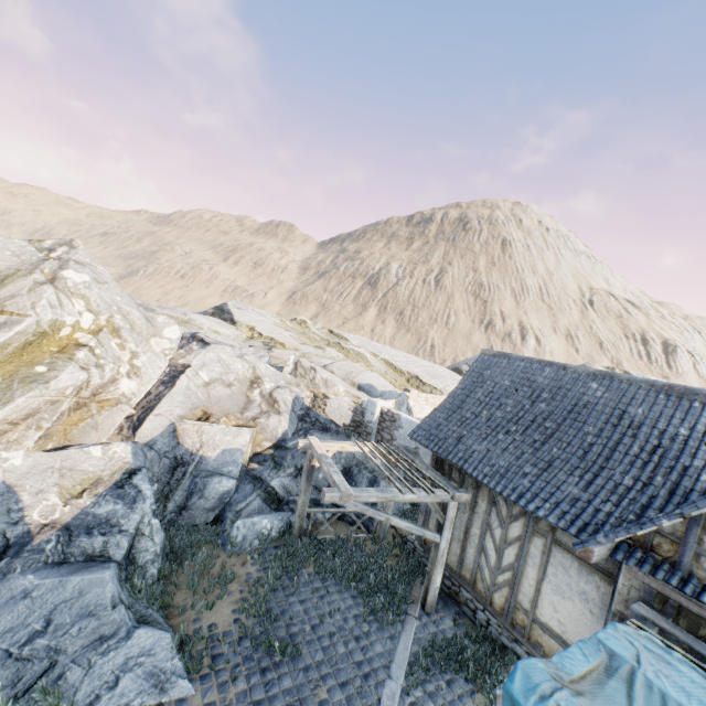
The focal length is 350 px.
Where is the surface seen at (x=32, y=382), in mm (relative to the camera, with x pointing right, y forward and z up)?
(-8362, 9211, -763)

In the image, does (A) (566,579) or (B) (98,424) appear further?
(B) (98,424)

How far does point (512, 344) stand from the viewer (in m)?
58.6

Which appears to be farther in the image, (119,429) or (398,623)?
(119,429)

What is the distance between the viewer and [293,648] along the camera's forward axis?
6.77m

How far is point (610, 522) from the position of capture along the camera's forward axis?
6.44m

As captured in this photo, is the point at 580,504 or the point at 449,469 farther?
the point at 449,469

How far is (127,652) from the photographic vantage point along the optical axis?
5980 millimetres

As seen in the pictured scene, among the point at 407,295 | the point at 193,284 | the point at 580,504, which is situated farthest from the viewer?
the point at 193,284

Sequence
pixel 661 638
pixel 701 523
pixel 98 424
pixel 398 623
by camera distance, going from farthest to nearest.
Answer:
pixel 98 424
pixel 398 623
pixel 701 523
pixel 661 638

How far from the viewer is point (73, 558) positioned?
721cm

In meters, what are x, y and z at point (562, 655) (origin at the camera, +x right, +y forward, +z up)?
(2.46, 4.16, -3.57)

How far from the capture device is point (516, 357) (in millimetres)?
10703

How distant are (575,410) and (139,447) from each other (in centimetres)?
1119

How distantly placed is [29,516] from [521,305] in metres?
72.4

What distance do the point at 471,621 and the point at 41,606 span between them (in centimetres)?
882

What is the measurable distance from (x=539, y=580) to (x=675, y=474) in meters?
3.37

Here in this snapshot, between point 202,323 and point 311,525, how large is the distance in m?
15.0

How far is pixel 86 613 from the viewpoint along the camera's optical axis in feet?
20.5

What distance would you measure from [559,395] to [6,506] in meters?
12.8

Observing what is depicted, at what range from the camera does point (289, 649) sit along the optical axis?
22.1 ft

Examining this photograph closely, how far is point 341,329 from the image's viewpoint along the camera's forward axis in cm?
6397

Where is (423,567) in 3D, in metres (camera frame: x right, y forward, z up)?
(1.92, 9.70, -5.89)
